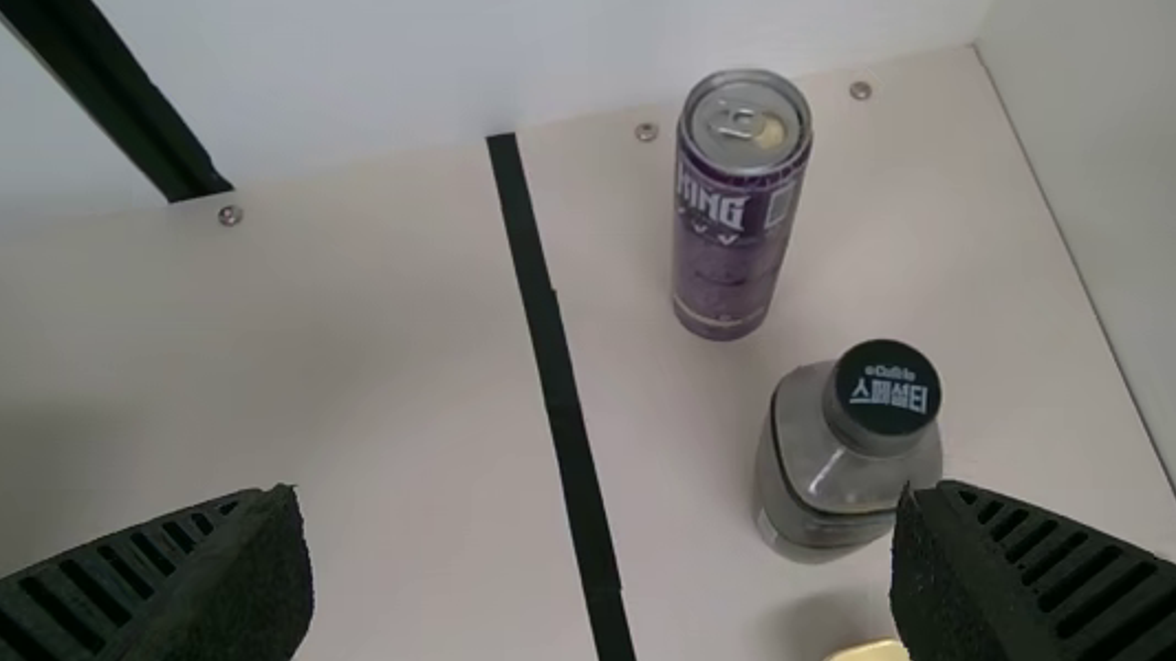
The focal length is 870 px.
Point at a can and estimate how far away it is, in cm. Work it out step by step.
Location: (745, 122)
Edge pixels: (677, 203), (796, 206)
Apparent size = sqrt((796 - 677)**2 + (206 - 203)**2) = 119 px
True size ~ 5.3 cm
Depth = focal length * true size / apparent size = 870 * 5.3 / 119 = 38.7 cm
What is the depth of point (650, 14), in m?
0.477
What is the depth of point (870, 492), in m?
0.332
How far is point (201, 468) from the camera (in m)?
0.467
